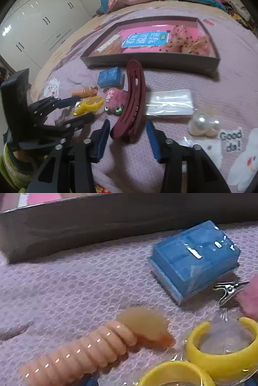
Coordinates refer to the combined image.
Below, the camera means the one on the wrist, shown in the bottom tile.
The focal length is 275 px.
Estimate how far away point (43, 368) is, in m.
0.114
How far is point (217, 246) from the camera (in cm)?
14.6
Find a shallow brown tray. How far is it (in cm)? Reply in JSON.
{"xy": [169, 225], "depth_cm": 17.4}
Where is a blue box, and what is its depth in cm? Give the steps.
Position in the image: (196, 260)
Edge pixels: (178, 232), (212, 287)
Size in pixels = √((212 − 178)² + (287 − 232)²) = 65 px
True size ≈ 3.6 cm
Depth = focal length × true size / size in pixels = 275 × 3.6 / 65 = 15.2 cm
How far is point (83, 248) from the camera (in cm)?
16.4
